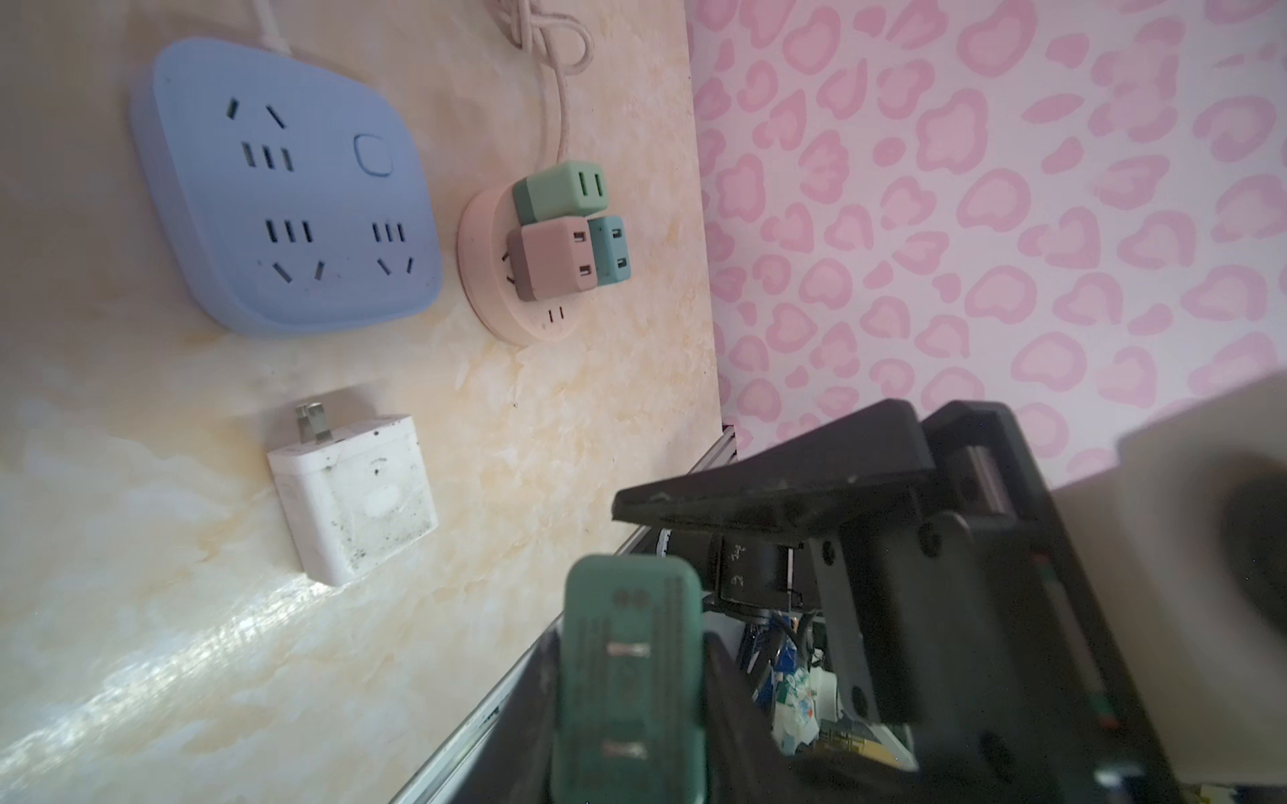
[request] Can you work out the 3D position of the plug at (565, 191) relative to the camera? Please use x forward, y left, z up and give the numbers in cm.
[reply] (26.3, 3.5, 11.5)
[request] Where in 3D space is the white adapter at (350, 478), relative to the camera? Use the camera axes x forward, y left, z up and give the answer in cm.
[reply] (19.3, 11.8, -3.1)
